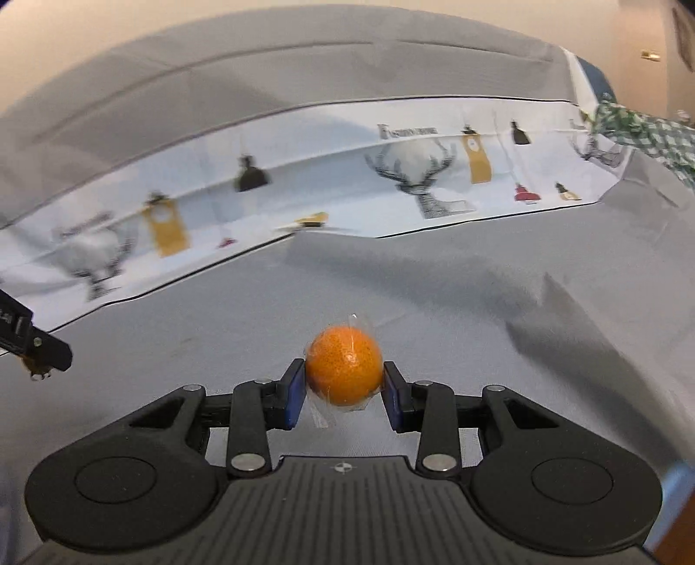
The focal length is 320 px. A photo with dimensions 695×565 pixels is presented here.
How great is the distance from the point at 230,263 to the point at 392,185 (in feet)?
1.064

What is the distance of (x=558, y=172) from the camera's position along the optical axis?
0.641 meters

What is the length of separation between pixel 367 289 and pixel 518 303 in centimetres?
17.3

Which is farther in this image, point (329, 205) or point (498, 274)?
point (329, 205)

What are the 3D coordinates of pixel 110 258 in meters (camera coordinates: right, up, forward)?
(-0.419, 0.059, 0.467)

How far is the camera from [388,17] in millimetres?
468

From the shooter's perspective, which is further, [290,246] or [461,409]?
[290,246]

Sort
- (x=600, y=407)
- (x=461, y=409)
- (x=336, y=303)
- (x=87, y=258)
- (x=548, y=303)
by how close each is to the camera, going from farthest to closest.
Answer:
(x=87, y=258), (x=336, y=303), (x=548, y=303), (x=600, y=407), (x=461, y=409)

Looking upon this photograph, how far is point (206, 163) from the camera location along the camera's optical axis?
468mm

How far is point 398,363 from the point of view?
11.50 inches

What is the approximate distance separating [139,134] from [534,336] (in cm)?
62.1

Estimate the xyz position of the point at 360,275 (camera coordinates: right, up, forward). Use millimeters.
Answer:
(18, 19, 395)

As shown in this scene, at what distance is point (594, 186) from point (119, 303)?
3.386 feet

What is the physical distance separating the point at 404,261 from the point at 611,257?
369 millimetres

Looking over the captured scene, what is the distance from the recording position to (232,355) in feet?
1.041

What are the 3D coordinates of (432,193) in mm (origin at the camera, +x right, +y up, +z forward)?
(167, 188, 588)

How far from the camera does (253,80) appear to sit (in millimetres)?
437

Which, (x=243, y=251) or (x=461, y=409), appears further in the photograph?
(x=243, y=251)

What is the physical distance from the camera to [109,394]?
0.893ft

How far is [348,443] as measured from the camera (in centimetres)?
23.0

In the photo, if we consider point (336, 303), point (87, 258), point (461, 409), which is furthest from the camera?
point (87, 258)

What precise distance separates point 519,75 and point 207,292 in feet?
2.747

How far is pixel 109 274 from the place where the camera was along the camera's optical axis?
474 millimetres
